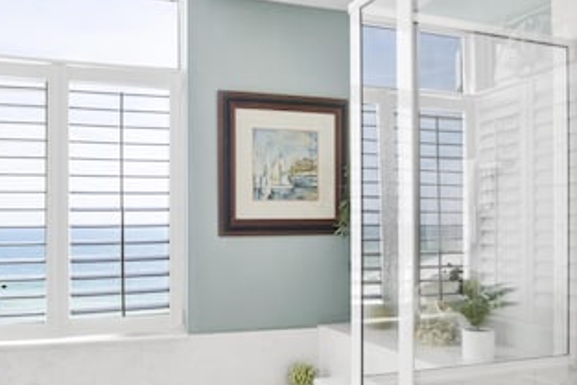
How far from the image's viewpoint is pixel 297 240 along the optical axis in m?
3.27

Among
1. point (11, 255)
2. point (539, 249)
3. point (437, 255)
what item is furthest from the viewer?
point (11, 255)

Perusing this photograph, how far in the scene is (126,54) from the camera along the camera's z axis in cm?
318

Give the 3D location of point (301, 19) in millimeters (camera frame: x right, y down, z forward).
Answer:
(66, -918, 3344)

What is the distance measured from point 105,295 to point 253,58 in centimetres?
143

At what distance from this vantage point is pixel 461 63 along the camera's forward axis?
161 centimetres

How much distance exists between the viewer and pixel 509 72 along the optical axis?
4.79 feet

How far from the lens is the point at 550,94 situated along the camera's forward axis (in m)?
1.35

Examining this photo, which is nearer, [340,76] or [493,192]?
[493,192]

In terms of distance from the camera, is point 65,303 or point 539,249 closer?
point 539,249

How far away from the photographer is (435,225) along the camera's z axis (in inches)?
66.9

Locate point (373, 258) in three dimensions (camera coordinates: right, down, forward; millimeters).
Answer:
(272, 217, 1977)

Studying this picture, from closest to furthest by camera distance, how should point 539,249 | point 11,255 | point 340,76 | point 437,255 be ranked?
1. point 539,249
2. point 437,255
3. point 11,255
4. point 340,76

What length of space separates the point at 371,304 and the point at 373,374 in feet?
0.73

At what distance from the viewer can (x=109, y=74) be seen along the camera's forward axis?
309cm

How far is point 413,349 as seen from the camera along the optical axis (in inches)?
68.7

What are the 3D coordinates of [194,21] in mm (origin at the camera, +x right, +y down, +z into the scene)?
(-474, -855, 3132)

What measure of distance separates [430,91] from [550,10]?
42cm

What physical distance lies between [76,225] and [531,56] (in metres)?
2.27

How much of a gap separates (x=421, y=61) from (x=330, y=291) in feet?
5.99

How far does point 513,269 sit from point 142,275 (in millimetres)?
2074

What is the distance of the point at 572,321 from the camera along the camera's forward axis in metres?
1.29
